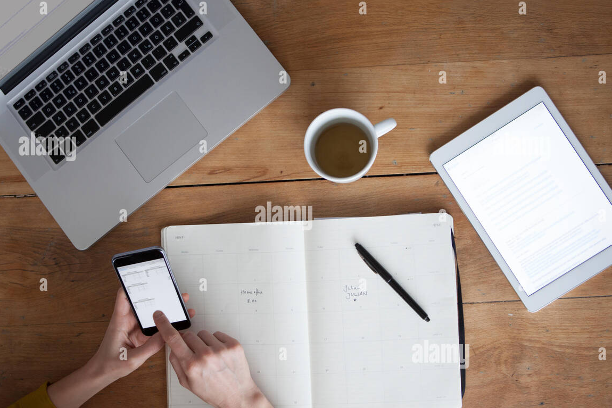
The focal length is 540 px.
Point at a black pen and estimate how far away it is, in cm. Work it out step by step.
Pixel: (390, 281)
Opposite edges: (355, 243), (429, 322)
Size in the image = √((429 − 355)² + (322 − 243)²) = 108 px
Physical size ≈ 13.6 cm
Depth = focal length × physical size ÷ size in the image = 540 × 13.6 ÷ 108 = 68.0 cm
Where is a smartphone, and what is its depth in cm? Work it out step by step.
Pixel: (151, 288)
Opposite edges: (129, 251), (175, 329)
Size in the image = √((175 − 129)² + (329 − 251)²) = 91 px
Physical size ≈ 11.3 cm
Depth = focal length × physical size ÷ size in the image = 540 × 11.3 ÷ 91 = 67.1 cm
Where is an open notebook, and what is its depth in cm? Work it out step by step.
Pixel: (327, 311)
Opposite edges: (178, 282), (458, 336)
Size in the image = √((458 − 178)² + (336 − 282)²) = 285 px
Physical size ≈ 36.8 cm
Depth = focal length × physical size ÷ size in the image = 540 × 36.8 ÷ 285 = 69.7 cm
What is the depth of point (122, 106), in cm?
68.6
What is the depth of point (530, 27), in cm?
70.4
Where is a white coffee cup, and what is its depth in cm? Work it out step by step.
Pixel: (345, 118)
Opposite edges: (303, 148), (396, 125)
Size in the image = √((396 − 303)² + (148 − 125)²) = 96 px
Physical size ≈ 11.5 cm
Depth = focal length × physical size ÷ size in the image = 540 × 11.5 ÷ 96 = 64.7 cm
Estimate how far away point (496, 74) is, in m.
0.704
